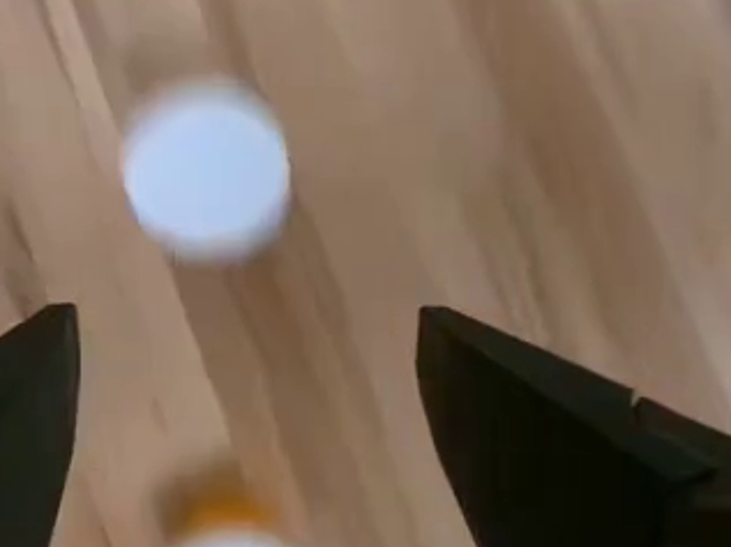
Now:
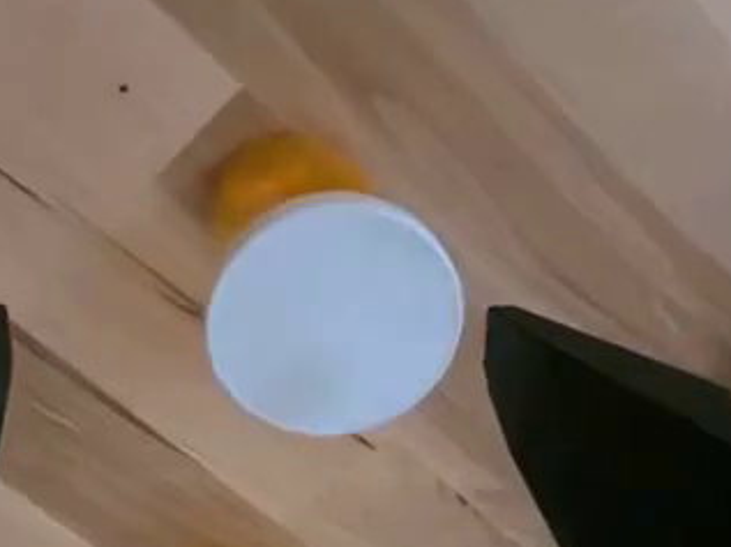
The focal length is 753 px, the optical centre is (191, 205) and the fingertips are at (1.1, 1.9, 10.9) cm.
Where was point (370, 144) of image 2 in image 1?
[293, 509]
